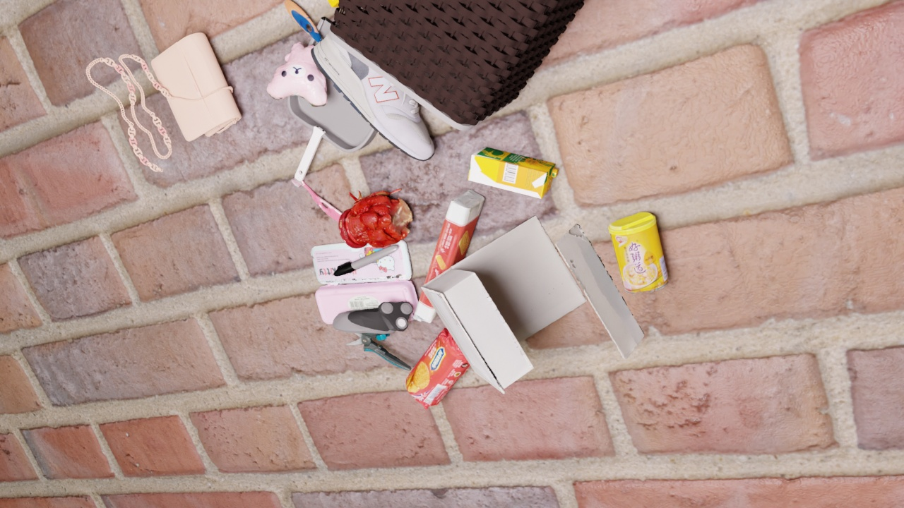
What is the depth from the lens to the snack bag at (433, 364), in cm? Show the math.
Opposite edges: (457, 346), (414, 397)
True size across the view ≈ 12.0 cm
Size in the image = √((457 − 414)² + (397 − 346)²) = 67 px
Focal length ≈ 650 px
Distance = focal length × true size ÷ size in the image = 650 × 12.0 ÷ 67 = 116.4 cm
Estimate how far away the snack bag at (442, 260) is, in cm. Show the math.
Opposite edges: (472, 189), (425, 322)
True size across the view ≈ 22.9 cm
Size in the image = √((472 − 425)² + (322 − 189)²) = 141 px
Distance = focal length × true size ÷ size in the image = 650 × 22.9 ÷ 141 = 105.6 cm
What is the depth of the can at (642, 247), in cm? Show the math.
Opposite edges: (630, 215), (651, 291)
True size across the view ≈ 11.5 cm
Size in the image = √((651 − 630)² + (291 − 215)²) = 79 px
Distance = focal length × true size ÷ size in the image = 650 × 11.5 ÷ 79 = 94.6 cm
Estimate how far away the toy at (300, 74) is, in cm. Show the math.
Opposite edges: (312, 45), (312, 105)
True size across the view ≈ 9.4 cm
Size in the image = 105 − 45 = 60 px
Distance = focal length × true size ÷ size in the image = 650 × 9.4 ÷ 60 = 101.8 cm
